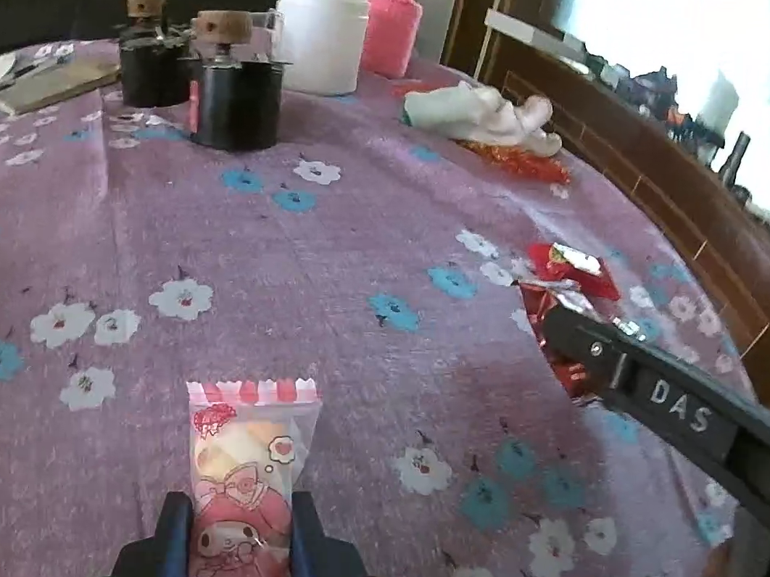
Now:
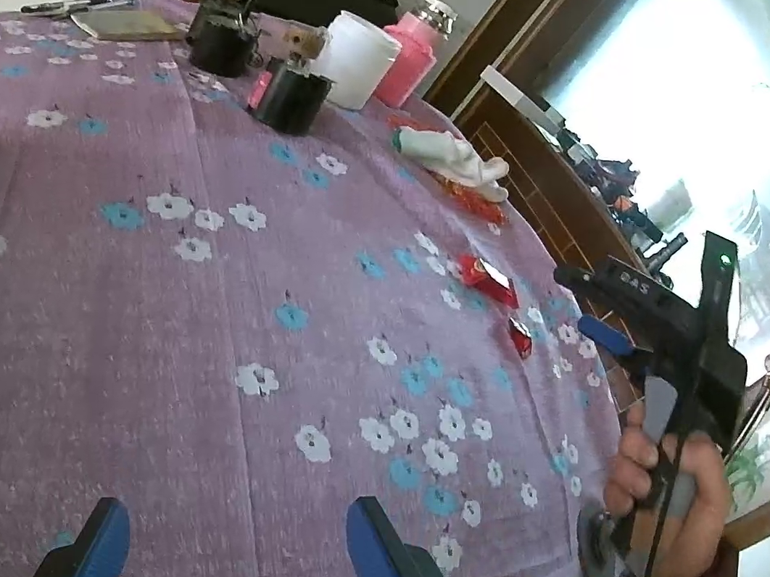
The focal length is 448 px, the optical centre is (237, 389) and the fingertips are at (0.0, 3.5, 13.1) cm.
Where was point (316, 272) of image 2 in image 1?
[300, 359]
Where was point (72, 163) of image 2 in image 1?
out of view
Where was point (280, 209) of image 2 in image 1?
[236, 268]
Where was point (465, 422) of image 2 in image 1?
[574, 537]
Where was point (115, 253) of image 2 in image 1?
out of view
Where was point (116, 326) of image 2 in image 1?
out of view
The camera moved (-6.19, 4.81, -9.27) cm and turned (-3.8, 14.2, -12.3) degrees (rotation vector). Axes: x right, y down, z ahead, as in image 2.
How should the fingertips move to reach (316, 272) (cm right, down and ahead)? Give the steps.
In image 1: (300, 359)
Lens distortion: small
Without the rotation = (300, 359) rotated by (3.8, -14.2, 12.3) degrees = (197, 332)
Disparity in x = 197 - 316 = -119 px
Pixels from centre = 197 - 237 = -40 px
Depth = (focal length * move right - pixels from centre * move ahead) / disparity = (448 * (-6.19) - (-40) * (-9.27)) / (-119) = (-2773.12 - 370.8) / (-119) = -3143.92 / (-119) = 26.4 cm
Right of the camera: about 4.8 cm
Down from the camera: about -7.1 cm
From the fingertips = (right, down, depth) - fingertips = (4.8, -7.1, 26.4) - (0.0, 3.5, 13.1) = (4.8, -10.6, 13.3) cm
Between the fingers? no
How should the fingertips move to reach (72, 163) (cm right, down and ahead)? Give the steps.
In image 1: out of view, so can't triangulate
Estimated depth: about 22.3 cm
Right of the camera: about -9.6 cm
Down from the camera: about -13.1 cm
From the fingertips = (right, down, depth) - fingertips = (-9.6, -13.1, 22.3) - (0.0, 3.5, 13.1) = (-9.6, -16.6, 9.2) cm
Between the fingers? no
